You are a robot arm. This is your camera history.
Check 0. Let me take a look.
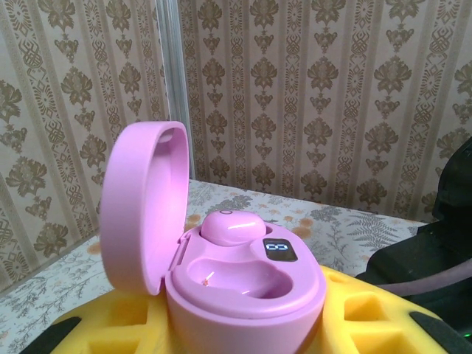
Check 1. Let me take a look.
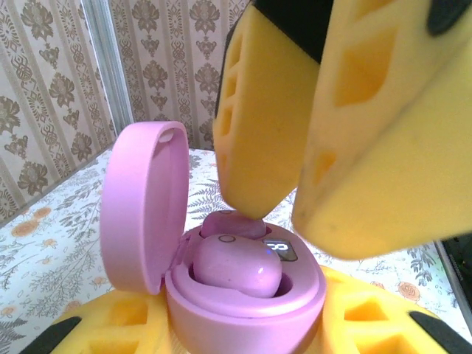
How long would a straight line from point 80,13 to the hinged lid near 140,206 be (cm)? Around 76.6 cm.
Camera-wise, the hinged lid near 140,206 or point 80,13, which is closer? The hinged lid near 140,206.
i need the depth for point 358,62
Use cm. Around 4.4 cm.
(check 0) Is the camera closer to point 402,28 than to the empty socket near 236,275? No.
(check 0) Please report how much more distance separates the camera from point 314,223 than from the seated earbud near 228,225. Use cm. Around 53.5 cm.
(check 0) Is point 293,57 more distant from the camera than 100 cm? No.
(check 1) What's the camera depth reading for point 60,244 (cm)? Around 45.7 cm.
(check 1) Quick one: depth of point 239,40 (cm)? Around 9.7 cm.
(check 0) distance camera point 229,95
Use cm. Around 76.2 cm.
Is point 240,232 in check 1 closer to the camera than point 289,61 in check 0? Yes.
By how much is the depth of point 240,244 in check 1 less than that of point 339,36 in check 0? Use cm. 53.1 cm.
